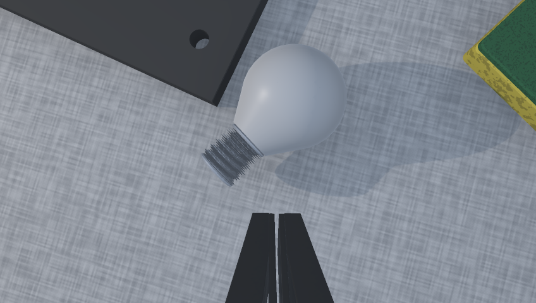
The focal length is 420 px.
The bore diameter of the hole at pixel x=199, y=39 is 0.012 meters.
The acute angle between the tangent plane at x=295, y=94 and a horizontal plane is 7 deg.
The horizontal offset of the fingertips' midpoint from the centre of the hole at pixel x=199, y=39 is 0.113 meters.
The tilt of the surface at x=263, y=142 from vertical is 45 deg.
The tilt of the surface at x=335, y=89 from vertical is 43 deg.
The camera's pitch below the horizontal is 84 deg.
